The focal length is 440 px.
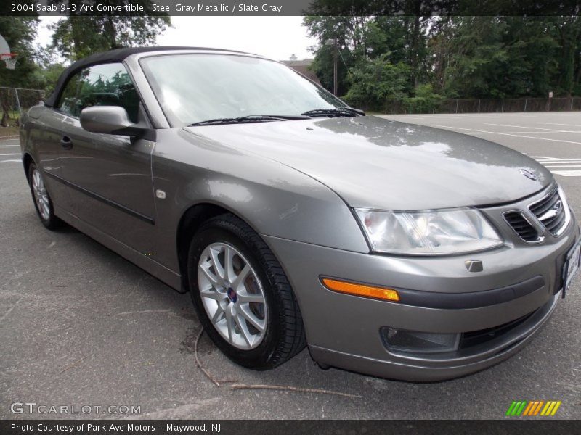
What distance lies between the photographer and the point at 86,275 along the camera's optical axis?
3.21m

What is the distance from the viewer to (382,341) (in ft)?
5.33

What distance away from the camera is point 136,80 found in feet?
8.41

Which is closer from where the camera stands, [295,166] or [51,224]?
[295,166]

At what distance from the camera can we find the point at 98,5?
80.1 feet

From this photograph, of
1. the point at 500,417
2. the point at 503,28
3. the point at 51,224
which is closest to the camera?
the point at 500,417

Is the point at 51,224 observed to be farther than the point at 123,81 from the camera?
Yes

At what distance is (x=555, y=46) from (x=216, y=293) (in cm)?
4704

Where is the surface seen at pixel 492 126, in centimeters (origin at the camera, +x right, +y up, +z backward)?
(744, 335, -1608)

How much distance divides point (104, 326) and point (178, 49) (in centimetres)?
183

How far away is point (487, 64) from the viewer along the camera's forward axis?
1535 inches

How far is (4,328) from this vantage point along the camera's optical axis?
252 cm

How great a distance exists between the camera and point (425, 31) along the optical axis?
4741cm

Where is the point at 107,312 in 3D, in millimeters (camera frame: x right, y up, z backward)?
(-1118, -585, -2676)

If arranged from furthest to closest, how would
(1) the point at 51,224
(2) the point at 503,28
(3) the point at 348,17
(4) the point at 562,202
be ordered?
(3) the point at 348,17 → (2) the point at 503,28 → (1) the point at 51,224 → (4) the point at 562,202

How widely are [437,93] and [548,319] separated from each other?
45.6m

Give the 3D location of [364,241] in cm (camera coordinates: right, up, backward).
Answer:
(27, -9, -158)

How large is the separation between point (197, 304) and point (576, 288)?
241 centimetres

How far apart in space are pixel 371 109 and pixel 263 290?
4314 cm

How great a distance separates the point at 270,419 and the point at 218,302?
0.62 meters

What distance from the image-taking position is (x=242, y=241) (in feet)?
6.19

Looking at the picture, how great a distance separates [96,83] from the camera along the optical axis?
10.5 feet
